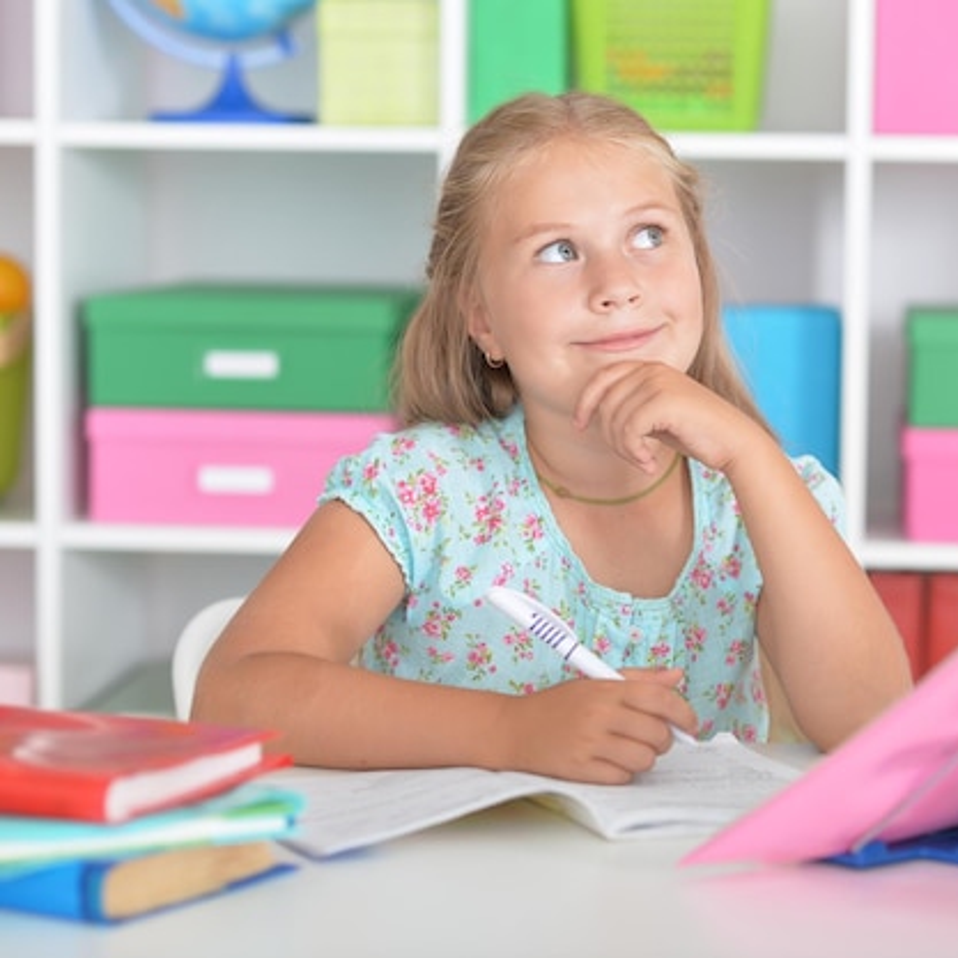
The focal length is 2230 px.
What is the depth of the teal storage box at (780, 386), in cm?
261.3
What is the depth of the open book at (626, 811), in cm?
110.9
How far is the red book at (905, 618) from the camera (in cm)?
266.4
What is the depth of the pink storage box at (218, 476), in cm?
266.8
